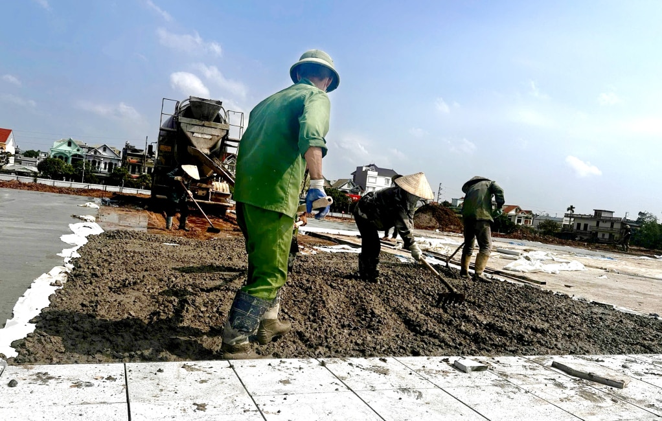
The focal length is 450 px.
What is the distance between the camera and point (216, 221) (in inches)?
527

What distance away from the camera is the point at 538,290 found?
18.7 ft

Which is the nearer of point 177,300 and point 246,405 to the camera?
point 246,405

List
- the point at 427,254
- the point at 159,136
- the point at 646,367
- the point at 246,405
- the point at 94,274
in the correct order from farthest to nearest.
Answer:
1. the point at 159,136
2. the point at 427,254
3. the point at 94,274
4. the point at 646,367
5. the point at 246,405

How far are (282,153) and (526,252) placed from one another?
37.4ft

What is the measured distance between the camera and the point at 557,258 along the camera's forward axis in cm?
1108

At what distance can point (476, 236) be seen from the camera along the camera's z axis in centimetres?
668

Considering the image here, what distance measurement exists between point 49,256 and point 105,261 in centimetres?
69

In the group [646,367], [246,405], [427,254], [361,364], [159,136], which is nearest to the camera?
[246,405]

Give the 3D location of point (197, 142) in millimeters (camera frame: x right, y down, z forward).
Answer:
(-3911, -1979, 13070)

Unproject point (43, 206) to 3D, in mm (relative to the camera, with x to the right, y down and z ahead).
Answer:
(-7587, -111, 11805)

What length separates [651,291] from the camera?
23.6 feet

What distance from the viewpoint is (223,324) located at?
10.2 ft

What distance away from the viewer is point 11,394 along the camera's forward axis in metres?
1.77

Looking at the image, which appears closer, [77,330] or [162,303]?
[77,330]

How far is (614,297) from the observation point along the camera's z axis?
20.3 ft

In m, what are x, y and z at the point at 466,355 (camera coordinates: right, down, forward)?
(0.91, 0.97, 3.00)

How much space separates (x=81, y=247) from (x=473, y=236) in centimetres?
537

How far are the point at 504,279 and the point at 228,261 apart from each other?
429 cm

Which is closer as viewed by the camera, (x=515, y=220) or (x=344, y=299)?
(x=344, y=299)

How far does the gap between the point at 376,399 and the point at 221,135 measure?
1230 centimetres

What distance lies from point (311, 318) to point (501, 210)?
423 cm

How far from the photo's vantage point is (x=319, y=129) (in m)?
2.49
